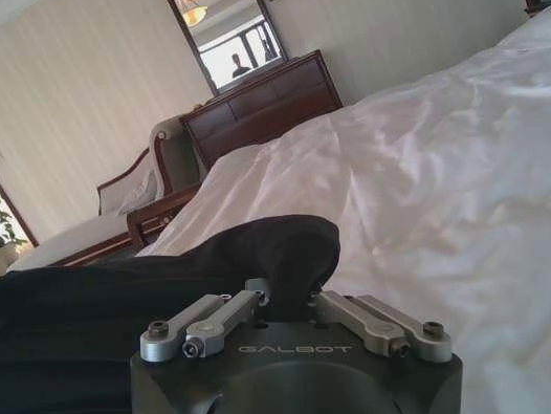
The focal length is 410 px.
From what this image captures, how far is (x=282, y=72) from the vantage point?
2929 millimetres

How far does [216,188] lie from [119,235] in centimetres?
222.7

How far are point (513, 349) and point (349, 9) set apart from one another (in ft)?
11.05

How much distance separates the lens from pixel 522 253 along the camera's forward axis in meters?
0.37

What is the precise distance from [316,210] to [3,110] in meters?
4.01

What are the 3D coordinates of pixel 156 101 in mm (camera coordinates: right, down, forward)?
(-1039, -926, 3528)

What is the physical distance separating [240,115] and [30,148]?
7.039ft

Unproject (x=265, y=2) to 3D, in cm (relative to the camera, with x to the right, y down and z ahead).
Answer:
(-7.8, -162.6, 320.3)

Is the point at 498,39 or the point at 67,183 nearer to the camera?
the point at 498,39

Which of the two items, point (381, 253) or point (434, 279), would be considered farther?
point (381, 253)

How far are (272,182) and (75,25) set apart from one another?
3.31 metres

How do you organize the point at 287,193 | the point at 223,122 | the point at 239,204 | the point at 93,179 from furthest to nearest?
the point at 93,179 > the point at 223,122 > the point at 239,204 > the point at 287,193

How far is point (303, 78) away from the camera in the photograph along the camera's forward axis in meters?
2.93

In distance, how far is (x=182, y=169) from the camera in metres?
3.26

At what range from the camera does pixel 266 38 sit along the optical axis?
327.5 centimetres

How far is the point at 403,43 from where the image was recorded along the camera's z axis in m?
3.25

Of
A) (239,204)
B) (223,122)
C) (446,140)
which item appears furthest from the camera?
(223,122)

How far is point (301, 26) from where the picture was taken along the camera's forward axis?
128.34 inches

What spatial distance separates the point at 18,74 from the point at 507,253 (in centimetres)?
419.6

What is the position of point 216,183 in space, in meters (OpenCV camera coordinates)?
(-0.176, -0.069, 1.215)

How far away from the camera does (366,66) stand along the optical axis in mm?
3329

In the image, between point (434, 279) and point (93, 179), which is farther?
point (93, 179)

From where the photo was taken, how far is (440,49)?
10.648 feet
